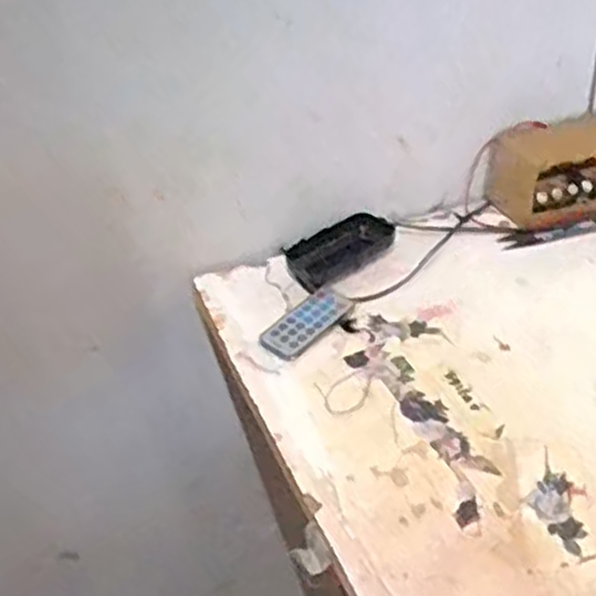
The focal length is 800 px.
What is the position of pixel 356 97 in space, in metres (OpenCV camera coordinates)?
(0.054, -0.184, 0.720)

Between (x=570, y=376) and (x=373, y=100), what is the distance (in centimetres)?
30.7

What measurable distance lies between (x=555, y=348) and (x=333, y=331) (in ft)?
0.600

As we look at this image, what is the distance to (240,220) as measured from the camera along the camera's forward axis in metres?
0.755

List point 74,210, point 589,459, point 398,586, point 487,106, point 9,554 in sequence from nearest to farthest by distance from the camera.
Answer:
1. point 398,586
2. point 589,459
3. point 74,210
4. point 487,106
5. point 9,554

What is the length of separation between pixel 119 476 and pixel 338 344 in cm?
36.0

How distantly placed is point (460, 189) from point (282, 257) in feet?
0.700

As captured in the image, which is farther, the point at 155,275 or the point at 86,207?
the point at 155,275

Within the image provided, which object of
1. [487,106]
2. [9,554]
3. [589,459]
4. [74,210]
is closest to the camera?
[589,459]

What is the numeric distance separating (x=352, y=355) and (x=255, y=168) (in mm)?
196

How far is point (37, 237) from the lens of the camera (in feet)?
2.120

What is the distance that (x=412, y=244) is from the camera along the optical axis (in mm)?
755

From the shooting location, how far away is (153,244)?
720 mm

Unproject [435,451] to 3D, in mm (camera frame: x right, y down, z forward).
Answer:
(98, 109, 568)

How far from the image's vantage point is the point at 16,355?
754mm

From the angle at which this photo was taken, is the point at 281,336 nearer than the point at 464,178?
Yes

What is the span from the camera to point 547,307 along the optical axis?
672mm

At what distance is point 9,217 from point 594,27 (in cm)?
57.2

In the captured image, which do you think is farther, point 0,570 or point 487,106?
point 0,570

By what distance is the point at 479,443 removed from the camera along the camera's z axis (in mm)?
570

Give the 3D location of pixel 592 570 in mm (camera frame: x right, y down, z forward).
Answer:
(180, 166, 488)

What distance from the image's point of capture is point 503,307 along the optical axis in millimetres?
675

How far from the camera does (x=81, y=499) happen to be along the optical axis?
891 millimetres
